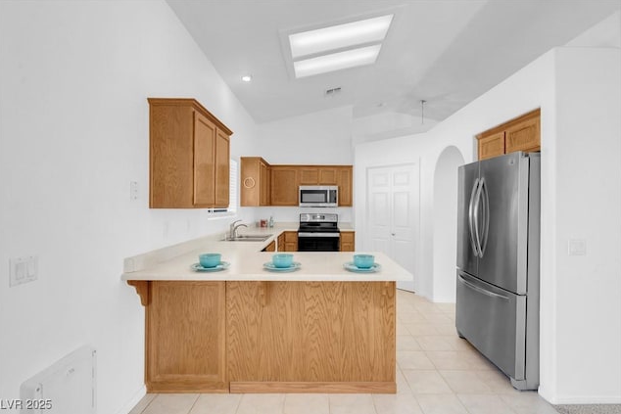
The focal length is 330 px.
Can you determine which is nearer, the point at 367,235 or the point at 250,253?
the point at 250,253

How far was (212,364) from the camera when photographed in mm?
2398

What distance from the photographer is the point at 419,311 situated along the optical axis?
14.0 ft

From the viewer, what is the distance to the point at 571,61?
231 cm

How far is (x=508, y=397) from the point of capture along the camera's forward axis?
7.83 ft

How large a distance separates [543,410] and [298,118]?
5.67 m

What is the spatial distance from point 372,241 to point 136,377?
4.13 meters

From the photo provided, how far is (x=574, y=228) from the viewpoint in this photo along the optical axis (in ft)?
7.67

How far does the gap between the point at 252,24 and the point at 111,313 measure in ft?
8.31

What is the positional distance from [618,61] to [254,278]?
9.50 ft

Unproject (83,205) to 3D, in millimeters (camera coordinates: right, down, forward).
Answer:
(-1187, -10, 1745)

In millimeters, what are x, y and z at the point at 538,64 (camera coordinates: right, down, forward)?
(1688, -1060, 2479)

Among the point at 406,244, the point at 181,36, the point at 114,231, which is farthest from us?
the point at 406,244

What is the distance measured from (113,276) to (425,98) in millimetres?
5520

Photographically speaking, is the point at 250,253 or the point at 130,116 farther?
the point at 250,253

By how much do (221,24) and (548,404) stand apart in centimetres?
387

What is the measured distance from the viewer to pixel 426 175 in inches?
189

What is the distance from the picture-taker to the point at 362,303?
2388mm

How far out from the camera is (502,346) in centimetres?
260

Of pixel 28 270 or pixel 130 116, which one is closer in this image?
pixel 28 270

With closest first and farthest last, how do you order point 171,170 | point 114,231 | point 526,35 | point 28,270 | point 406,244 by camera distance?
point 28,270 → point 114,231 → point 171,170 → point 526,35 → point 406,244

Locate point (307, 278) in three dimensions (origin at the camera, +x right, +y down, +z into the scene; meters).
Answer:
(-0.02, 0.45, 2.11)

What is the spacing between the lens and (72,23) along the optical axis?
166 centimetres
